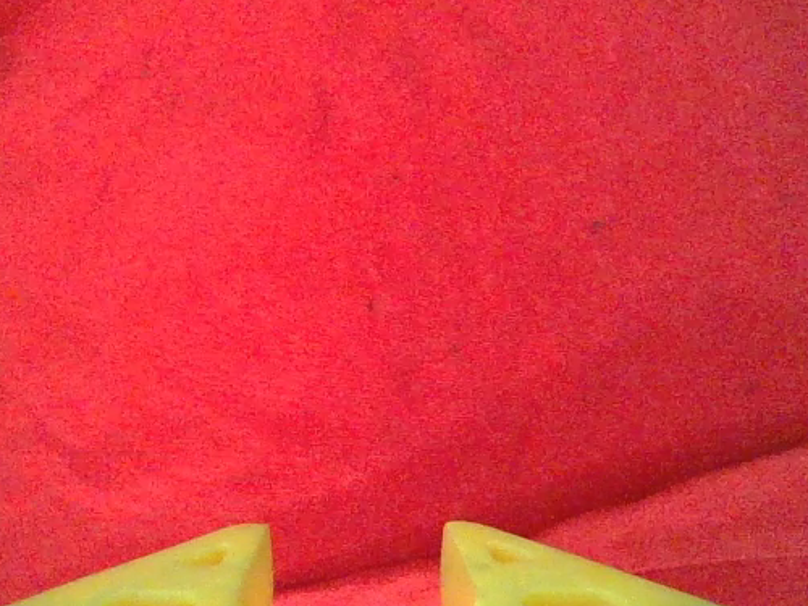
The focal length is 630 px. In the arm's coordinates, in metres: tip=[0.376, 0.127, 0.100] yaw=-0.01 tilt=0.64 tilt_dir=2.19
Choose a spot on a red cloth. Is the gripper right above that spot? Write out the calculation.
Red cloth: pixel (349, 239)
Spot straight below the gripper: (478, 462)
Gap right in the image ~ -0.036 m
Gap up in the image ~ 0.061 m
Image right, in the arm's axes = (cos(yaw), sin(yaw)) = (cos(-0.01), sin(-0.01)) = (1.000, -0.010)
Image up, in the arm's axes = (-sin(yaw), cos(yaw)) = (0.010, 1.000)
Move = gap right * image right + gap up * image up = -0.036 * (1.000, -0.010) + 0.061 * (0.010, 1.000) = (-0.035, 0.061) m
New position = tip + move = (0.376, 0.127) + (-0.035, 0.061) = (0.341, 0.188) m
Distance to move = sqrt((-0.035)**2 + 0.061**2) = 0.070 m
Lined up (within 0.02 m)? 0.070 >= 0.02, so no
